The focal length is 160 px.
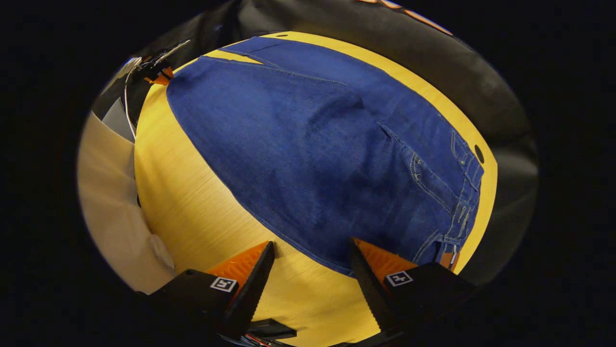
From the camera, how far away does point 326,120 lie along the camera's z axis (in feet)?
0.54

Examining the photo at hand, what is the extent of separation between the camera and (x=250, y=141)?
0.543 ft

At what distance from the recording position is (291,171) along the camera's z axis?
0.16m

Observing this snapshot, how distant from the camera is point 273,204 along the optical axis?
0.493ft

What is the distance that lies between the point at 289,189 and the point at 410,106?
244mm

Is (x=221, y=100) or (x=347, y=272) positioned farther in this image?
(x=221, y=100)

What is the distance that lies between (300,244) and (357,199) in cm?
7.7

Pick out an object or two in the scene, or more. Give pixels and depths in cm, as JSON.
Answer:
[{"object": "yellow wooden table", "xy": [192, 202], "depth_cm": 15.1}]

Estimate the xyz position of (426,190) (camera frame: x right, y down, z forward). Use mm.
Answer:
(144, 18, 149)

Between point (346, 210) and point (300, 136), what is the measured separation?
0.10 meters

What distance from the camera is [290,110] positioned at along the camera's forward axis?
0.17 metres

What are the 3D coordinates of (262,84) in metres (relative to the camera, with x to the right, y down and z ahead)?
(-0.070, -0.160, 0.189)

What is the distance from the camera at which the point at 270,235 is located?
0.15 metres

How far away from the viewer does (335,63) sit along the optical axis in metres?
0.22

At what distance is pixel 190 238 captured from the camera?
0.14m

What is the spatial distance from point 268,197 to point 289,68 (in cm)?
24.4
